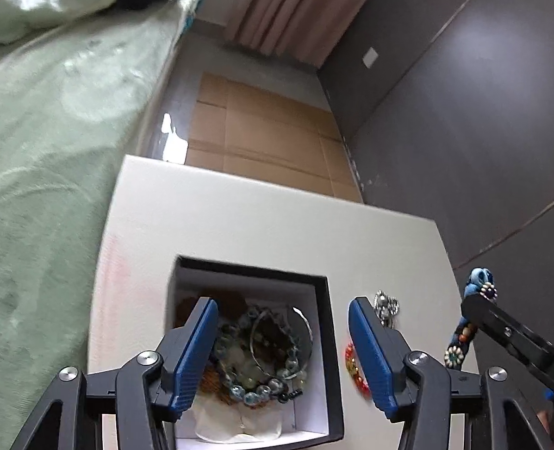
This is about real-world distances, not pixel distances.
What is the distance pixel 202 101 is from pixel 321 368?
3.518ft

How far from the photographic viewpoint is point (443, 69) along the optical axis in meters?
0.749

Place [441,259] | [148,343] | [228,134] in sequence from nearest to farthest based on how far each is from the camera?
[148,343] < [441,259] < [228,134]

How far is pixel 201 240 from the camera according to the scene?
231mm

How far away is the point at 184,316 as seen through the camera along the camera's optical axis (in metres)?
0.177

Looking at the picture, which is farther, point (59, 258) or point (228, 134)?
point (228, 134)

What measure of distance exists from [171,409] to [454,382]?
8.3cm

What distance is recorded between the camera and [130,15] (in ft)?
1.262

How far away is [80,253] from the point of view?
0.183 m

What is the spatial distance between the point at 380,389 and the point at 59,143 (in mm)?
308

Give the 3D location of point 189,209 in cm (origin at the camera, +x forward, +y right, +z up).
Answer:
(24.0, -7.6, 1.4)

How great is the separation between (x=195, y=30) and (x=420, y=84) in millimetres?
1202

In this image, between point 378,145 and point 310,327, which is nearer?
point 310,327

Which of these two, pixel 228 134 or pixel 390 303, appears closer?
pixel 390 303

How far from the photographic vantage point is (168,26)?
43.7 centimetres

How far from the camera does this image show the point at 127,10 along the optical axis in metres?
0.390

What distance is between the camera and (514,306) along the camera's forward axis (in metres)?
0.487

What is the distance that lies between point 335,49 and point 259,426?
173.2cm

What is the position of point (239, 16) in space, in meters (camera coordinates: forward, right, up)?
(1.160, -0.197, 1.058)

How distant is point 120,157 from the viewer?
254mm

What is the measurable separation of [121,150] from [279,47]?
1.406 meters

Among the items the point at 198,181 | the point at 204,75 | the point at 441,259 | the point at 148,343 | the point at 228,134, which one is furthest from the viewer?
the point at 204,75

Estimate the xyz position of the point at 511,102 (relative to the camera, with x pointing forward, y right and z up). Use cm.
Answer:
(52.8, 63.8, 33.9)
